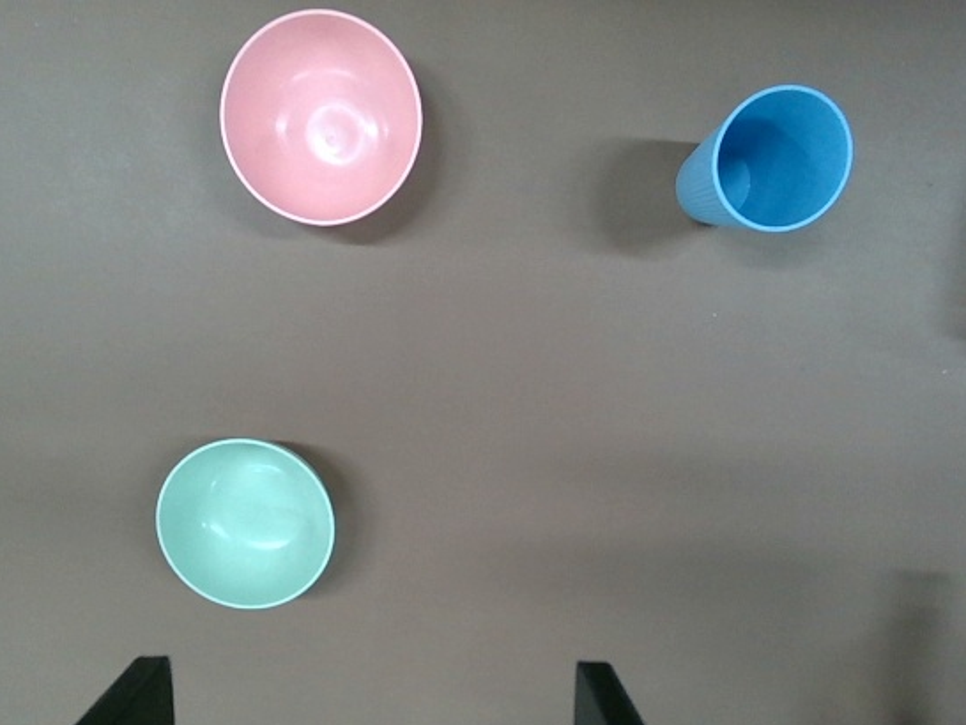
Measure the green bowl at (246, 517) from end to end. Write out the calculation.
True span ≈ 13.3 cm
Edges: (156, 523), (333, 523)
Span in the image = 333 - 156 = 177 px
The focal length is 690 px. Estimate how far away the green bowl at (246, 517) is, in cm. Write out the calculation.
Distance from the camera = focal length × true span / span in the image = 690 × 13.3 / 177 = 51.8 cm
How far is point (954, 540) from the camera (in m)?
0.556
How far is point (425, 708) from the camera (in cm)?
59.9
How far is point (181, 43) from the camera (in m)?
0.496
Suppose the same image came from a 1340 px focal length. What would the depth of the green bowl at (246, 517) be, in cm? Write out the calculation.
Distance from the camera = focal length × true span / span in the image = 1340 × 13.3 / 177 = 100.7 cm
